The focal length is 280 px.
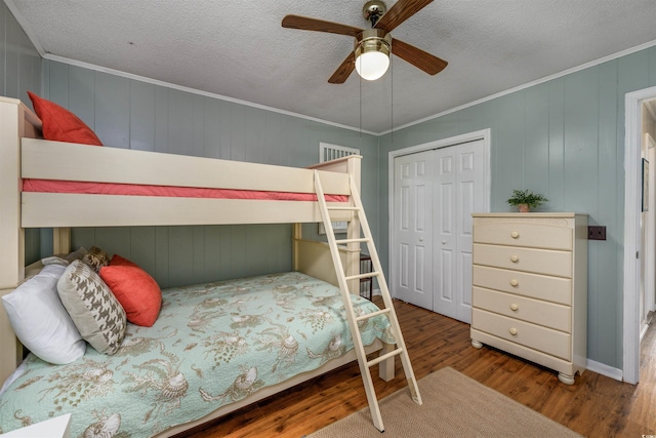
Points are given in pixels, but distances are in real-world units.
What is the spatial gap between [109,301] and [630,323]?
3344 mm

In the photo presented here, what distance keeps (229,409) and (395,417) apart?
0.93 meters

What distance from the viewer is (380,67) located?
147 cm

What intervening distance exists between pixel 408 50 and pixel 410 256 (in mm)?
2605

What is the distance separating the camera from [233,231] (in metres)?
2.83

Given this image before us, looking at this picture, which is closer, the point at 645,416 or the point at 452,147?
the point at 645,416

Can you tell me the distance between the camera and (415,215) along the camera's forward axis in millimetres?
3523

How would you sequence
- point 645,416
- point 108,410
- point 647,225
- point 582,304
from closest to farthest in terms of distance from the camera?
point 108,410 → point 645,416 → point 582,304 → point 647,225

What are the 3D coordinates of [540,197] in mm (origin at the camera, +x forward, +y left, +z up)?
(2359, -1820, 184)

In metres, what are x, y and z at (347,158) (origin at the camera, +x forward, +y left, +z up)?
(2.29, -0.17, 0.50)

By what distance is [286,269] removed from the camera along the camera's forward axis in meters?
3.20

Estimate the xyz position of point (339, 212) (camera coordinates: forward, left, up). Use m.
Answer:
(2.26, -0.10, 0.05)

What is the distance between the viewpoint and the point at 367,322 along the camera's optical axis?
1827 millimetres

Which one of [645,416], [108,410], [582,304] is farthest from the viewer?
[582,304]

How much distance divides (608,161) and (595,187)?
0.20m

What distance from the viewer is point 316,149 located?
135 inches

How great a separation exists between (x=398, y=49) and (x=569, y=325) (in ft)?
7.15

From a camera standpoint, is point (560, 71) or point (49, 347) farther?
point (560, 71)

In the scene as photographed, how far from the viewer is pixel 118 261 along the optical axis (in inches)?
74.8

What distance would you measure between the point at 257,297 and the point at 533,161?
2653mm

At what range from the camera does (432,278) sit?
11.0 ft

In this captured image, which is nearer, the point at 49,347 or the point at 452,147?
the point at 49,347

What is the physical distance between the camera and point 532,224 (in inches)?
82.8
